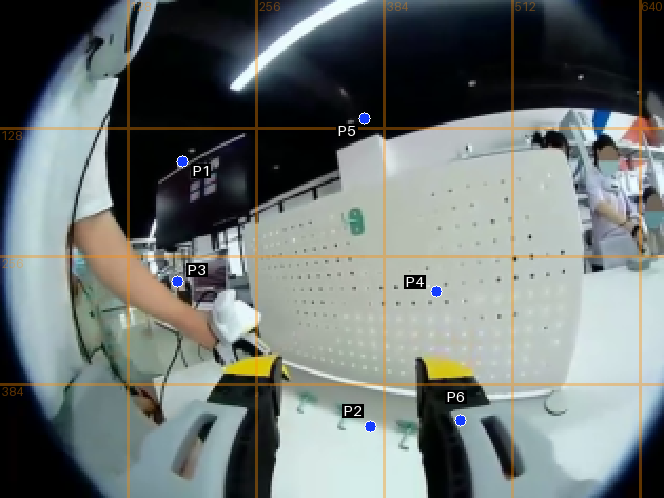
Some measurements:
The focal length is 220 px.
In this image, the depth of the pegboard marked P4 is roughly 1.0 feet.
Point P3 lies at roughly 12.8 feet from the camera.
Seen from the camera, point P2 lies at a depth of 0.8 feet.
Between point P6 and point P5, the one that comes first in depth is point P6.
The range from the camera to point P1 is 7.8 feet.
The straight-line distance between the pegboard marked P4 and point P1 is 11.8 feet.
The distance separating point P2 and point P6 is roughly 1.0 feet.
